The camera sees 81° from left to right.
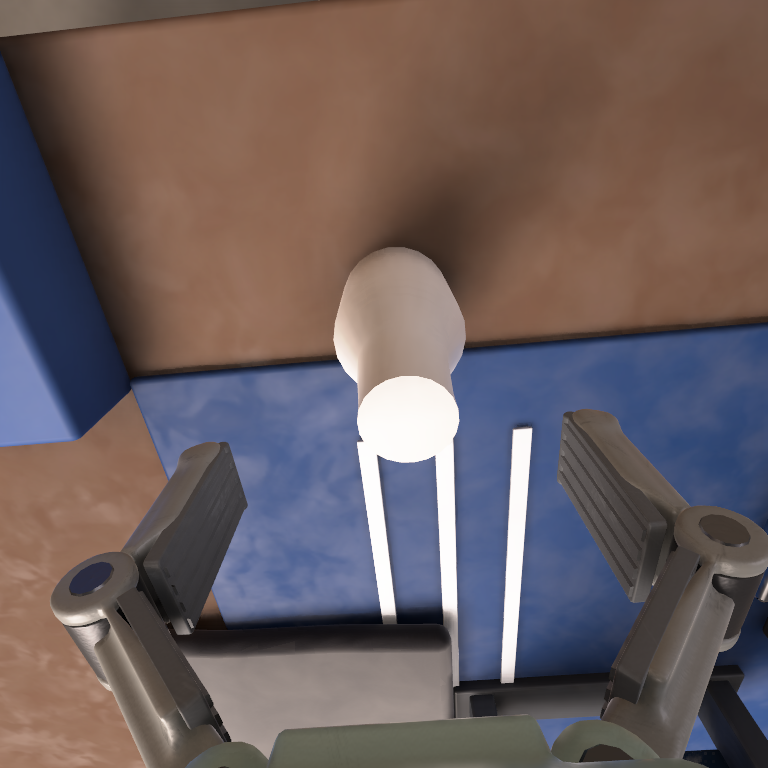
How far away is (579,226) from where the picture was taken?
9.34 inches

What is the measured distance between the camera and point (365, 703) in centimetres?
38.5

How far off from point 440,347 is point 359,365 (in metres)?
0.031

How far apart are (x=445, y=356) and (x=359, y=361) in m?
0.032

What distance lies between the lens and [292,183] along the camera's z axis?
0.227m

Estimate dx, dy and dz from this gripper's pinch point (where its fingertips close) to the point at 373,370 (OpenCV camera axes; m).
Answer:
(-0.007, -0.027, 0.010)

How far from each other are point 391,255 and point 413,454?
116 mm

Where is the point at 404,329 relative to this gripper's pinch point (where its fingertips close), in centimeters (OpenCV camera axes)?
(0.4, -4.2, 2.8)

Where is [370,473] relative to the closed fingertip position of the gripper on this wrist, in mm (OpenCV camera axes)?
(-13, 37, 162)

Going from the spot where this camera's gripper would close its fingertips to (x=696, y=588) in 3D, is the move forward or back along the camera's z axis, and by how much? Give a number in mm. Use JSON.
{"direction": "back", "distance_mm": 60}

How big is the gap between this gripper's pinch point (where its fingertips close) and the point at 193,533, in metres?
0.058

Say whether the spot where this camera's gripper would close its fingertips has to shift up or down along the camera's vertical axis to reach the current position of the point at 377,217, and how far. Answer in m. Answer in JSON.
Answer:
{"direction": "up", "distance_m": 0.110}

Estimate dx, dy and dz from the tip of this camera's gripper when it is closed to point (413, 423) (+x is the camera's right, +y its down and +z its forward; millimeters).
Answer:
(5, -10, 5)

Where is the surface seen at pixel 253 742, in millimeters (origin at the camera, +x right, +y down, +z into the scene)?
(-123, 337, 418)

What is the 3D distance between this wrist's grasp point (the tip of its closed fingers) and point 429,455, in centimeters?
1.6

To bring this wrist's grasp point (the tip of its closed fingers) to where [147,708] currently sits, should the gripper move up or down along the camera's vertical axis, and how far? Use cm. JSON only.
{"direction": "down", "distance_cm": 3.0}

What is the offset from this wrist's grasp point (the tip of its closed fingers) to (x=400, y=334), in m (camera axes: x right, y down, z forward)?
(0.002, -0.040, 0.025)

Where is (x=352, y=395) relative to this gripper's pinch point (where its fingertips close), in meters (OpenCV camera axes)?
(-0.023, -0.015, 0.140)

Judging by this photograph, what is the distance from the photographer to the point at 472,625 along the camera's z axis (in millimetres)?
376

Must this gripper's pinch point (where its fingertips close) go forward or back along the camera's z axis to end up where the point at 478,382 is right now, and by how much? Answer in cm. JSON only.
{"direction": "forward", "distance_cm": 13.6}
